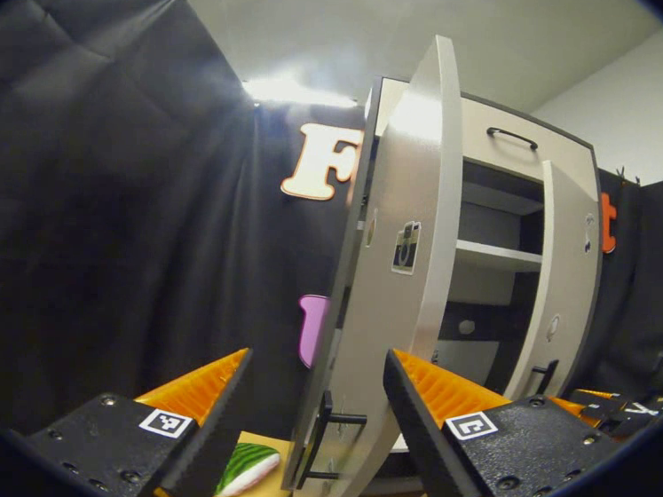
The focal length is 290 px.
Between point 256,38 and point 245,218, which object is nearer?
point 245,218

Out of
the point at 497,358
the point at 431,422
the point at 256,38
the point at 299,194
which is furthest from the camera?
the point at 256,38

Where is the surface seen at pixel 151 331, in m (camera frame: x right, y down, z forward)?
(-0.510, 0.282, 0.665)

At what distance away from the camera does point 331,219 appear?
2.535 ft

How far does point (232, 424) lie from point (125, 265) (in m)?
0.713

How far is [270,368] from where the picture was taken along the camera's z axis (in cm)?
70.7

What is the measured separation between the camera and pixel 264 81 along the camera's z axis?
75.28 inches

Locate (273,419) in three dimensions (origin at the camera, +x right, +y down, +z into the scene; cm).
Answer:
(-16.2, 57.3, 68.0)

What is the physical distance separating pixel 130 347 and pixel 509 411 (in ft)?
2.837

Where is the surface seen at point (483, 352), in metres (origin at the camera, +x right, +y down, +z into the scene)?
(0.380, 0.305, 0.598)

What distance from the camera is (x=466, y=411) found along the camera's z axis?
0.081 metres

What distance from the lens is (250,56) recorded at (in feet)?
5.216

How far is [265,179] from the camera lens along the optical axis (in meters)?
0.806

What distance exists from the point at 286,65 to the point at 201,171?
1.622 metres

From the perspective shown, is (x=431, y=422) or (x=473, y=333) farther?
(x=473, y=333)

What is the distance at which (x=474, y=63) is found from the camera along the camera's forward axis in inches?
56.55

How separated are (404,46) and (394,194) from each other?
1931 mm

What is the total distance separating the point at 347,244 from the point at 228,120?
739 mm

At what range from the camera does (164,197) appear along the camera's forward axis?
2.225 feet

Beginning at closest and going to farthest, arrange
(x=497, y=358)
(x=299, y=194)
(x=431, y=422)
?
(x=431, y=422) < (x=497, y=358) < (x=299, y=194)

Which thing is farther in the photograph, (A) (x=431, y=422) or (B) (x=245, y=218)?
(B) (x=245, y=218)

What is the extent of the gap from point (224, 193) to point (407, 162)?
651mm

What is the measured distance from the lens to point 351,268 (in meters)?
0.364
